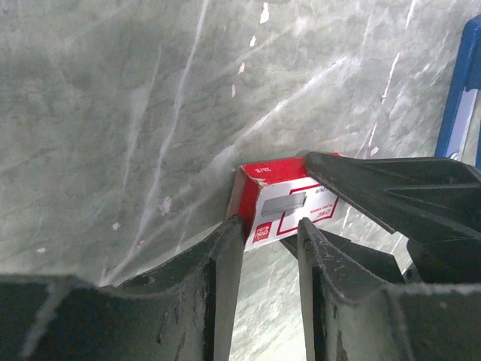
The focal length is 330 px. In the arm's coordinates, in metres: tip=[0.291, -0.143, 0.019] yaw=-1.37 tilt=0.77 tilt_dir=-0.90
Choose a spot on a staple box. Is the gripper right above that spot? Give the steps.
Staple box: pixel (278, 195)
Going straight down, the gripper lands at: (247, 203)
Offset right in the image ≈ 0.006 m
Offset up in the image ≈ 0.011 m
Image right, in the arm's axes = (cos(yaw), sin(yaw)) = (cos(-1.37), sin(-1.37)) = (0.199, -0.980)
Image up, in the arm's axes = (-sin(yaw), cos(yaw)) = (0.980, 0.199)
Move = offset right × image right + offset up × image up = 0.006 × (0.199, -0.980) + 0.011 × (0.980, 0.199) = (0.012, -0.004) m
Target = tip + move = (0.291, -0.143) + (0.012, -0.004) = (0.303, -0.147) m
Distance to move = √(0.012² + (-0.004)²) = 0.013 m
Lined up (within 0.02 m)? 0.013 < 0.02, so yes
